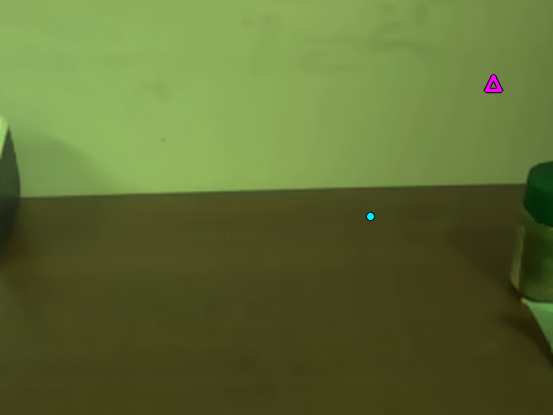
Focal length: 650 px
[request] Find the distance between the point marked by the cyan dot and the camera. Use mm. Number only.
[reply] 575
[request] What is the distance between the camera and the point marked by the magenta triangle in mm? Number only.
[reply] 601
